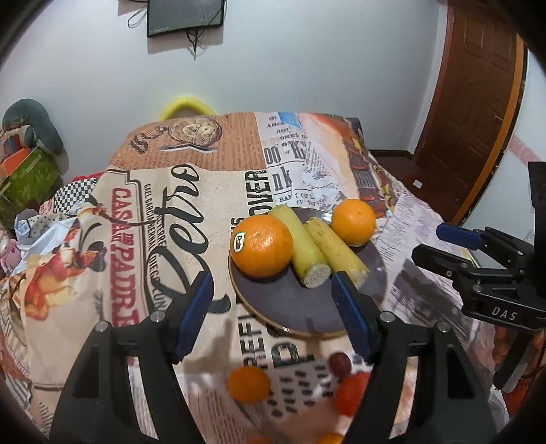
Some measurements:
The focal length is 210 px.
In a copy of this image mirrored top-to-bottom, is the stickered orange at (260, 245) to the right or left of the smaller orange at (353, 218)?
Left
Which way should a virtual pan shift the view, left or right, so that the newspaper-print cloth at (158, 219) drifts toward the edge?
Right
If you push the newspaper-print cloth at (158, 219) toward the centre of the photo, on which side of it are you, right or left?
Left
